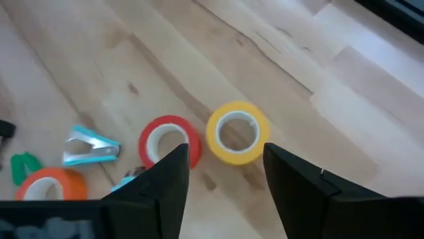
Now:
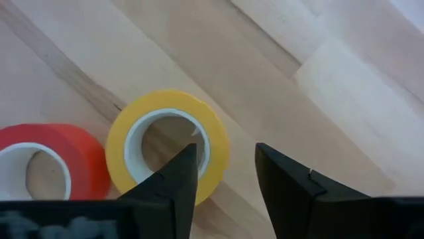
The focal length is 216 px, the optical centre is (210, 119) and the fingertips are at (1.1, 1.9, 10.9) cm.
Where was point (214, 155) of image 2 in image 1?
[261, 136]
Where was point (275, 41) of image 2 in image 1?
[296, 80]
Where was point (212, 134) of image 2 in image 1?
[261, 123]
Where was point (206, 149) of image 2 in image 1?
[257, 131]
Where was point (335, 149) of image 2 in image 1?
[338, 145]
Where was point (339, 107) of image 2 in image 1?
[340, 120]
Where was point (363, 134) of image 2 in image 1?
[358, 137]
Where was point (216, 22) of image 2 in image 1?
[261, 69]
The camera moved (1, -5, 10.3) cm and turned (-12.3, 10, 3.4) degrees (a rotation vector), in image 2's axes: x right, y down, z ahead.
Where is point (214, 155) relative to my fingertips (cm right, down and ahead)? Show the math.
In image 1: (261, 136)
Lens distortion: small
Without the rotation = (261, 136) rotated by (12.3, -10, -3.4) degrees = (222, 88)
Disparity in y = 88 - 155 = -67 px
Pixels from centre = 88 - 119 = -31 px
Depth = (focal length * move down - pixels from centre * move ahead) / disparity = (216 * (-5) - (-31) * 10.3) / (-67) = (-1080 - (-319.3)) / (-67) = -760.7 / (-67) = 11.4 cm
Right of the camera = (x - centre x) * depth / focal length = (214 - 210) * 11.4 / 216 = 0.2 cm
Down from the camera = (y - centre y) * depth / focal length = (155 - 119) * 11.4 / 216 = 1.9 cm
From the fingertips = (right, down, depth) - fingertips = (0.2, 1.9, 11.4) - (1.1, 1.9, 10.9) = (-0.9, 0.0, 0.5) cm
Between the fingers? yes
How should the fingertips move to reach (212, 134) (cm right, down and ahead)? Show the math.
In image 1: (261, 123)
Lens distortion: small
Without the rotation = (261, 123) rotated by (12.3, -10, -3.4) degrees = (222, 75)
Disparity in y = 75 - 134 = -59 px
Pixels from centre = 75 - 119 = -44 px
Depth = (focal length * move down - pixels from centre * move ahead) / disparity = (216 * (-5) - (-44) * 10.3) / (-59) = (-1080 - (-453.2)) / (-59) = -626.8 / (-59) = 10.6 cm
Right of the camera = (x - centre x) * depth / focal length = (212 - 210) * 10.6 / 216 = 0.1 cm
Down from the camera = (y - centre y) * depth / focal length = (134 - 119) * 10.6 / 216 = 0.7 cm
From the fingertips = (right, down, depth) - fingertips = (0.1, 0.7, 10.6) - (1.1, 1.9, 10.9) = (-1.0, -1.2, -0.3) cm
Between the fingers? maybe
